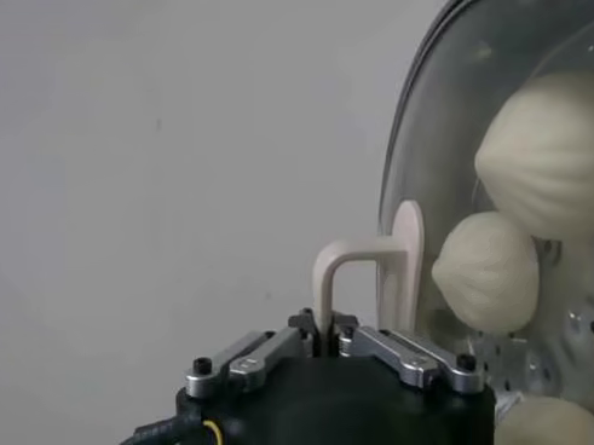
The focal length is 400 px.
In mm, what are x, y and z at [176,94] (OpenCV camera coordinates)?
(-149, -157, 492)

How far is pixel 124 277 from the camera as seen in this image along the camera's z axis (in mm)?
529

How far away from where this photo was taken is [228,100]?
49.4cm

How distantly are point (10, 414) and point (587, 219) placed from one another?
71.3 centimetres

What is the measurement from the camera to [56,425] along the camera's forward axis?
562 millimetres

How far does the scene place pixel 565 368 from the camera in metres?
0.201

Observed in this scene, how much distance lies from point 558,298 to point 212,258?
0.405m

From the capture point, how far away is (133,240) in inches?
20.50

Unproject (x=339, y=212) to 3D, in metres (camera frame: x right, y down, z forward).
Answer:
(0.055, -0.013, 0.520)

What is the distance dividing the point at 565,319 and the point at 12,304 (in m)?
0.622

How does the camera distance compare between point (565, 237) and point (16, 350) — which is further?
point (16, 350)

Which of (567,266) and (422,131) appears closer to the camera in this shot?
(567,266)

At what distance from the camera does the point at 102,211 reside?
20.28 inches

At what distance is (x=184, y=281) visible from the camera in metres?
0.529

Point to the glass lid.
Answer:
(431, 133)

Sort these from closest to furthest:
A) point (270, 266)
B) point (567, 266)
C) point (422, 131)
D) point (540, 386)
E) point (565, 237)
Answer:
1. point (565, 237)
2. point (567, 266)
3. point (540, 386)
4. point (422, 131)
5. point (270, 266)

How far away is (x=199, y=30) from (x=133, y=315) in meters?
0.375

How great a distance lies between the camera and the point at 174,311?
536mm
